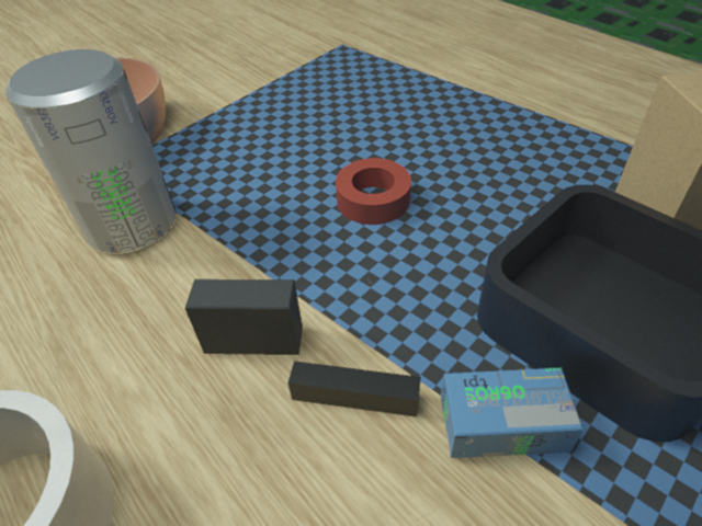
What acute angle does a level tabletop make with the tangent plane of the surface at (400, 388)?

approximately 0 deg

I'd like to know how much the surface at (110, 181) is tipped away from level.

approximately 90 deg

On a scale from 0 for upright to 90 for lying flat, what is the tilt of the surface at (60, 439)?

approximately 90 deg

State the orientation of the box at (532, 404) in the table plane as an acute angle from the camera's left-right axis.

approximately 2 deg

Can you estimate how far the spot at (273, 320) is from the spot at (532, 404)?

approximately 0.138 metres

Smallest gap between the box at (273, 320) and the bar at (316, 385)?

approximately 0.015 metres

